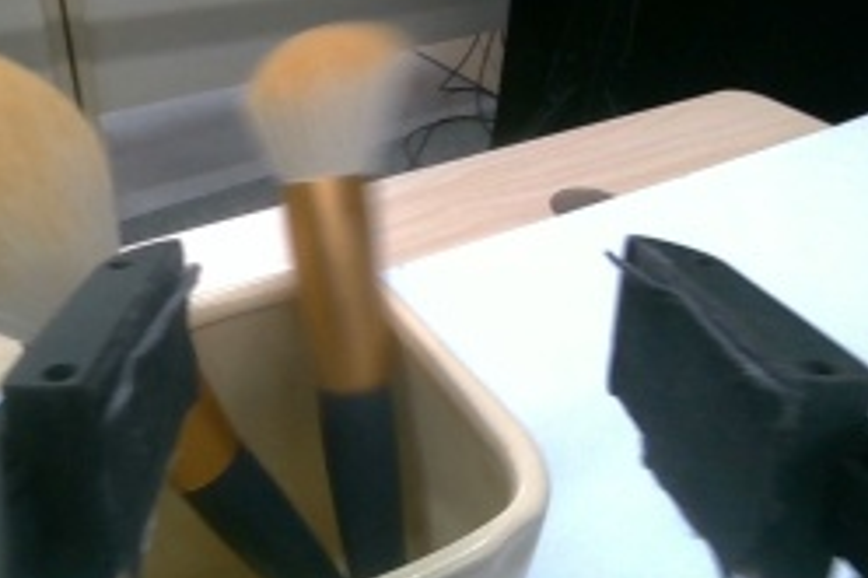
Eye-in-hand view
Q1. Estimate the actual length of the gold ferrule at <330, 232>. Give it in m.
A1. 0.045m.

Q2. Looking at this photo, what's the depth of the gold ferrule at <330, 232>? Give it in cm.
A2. 15.9cm.

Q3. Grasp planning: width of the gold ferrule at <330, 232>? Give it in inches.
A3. 0.6in.

